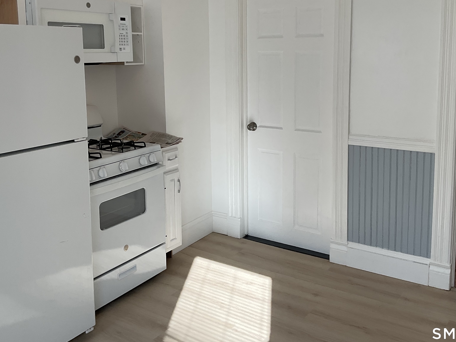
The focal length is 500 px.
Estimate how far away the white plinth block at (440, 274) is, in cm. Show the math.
Opposite edges: (439, 263), (440, 288)
Real size: about 16.8 cm
Size in the image = sqrt((440 - 439)^2 + (288 - 263)^2) = 25 px
Depth = focal length * real size / size in the image = 500 * 16.8 / 25 = 336.0 cm
